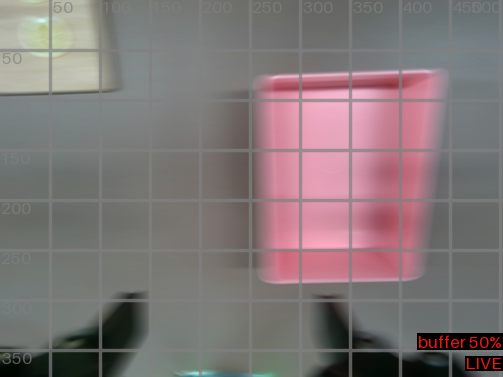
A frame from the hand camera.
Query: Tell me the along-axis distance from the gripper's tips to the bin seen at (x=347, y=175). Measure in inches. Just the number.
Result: 15.3
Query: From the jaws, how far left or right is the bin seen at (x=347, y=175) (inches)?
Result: right by 7.3
